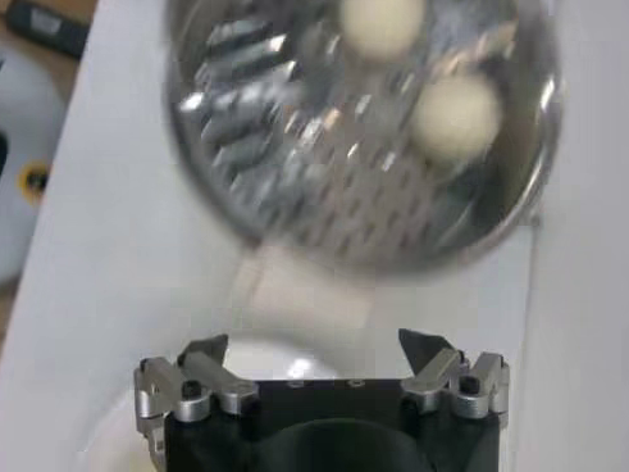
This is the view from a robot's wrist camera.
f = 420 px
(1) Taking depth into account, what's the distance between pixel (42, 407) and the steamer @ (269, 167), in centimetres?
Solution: About 31.7 centimetres.
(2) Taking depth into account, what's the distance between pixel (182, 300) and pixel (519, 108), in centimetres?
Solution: About 36.1 centimetres.
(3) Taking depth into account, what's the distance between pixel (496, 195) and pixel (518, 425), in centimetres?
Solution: About 34.6 centimetres.
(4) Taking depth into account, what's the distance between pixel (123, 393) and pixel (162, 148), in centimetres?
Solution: About 25.5 centimetres.
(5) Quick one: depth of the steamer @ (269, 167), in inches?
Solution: I'd estimate 12.8 inches.
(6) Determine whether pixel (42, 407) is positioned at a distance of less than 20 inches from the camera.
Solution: yes
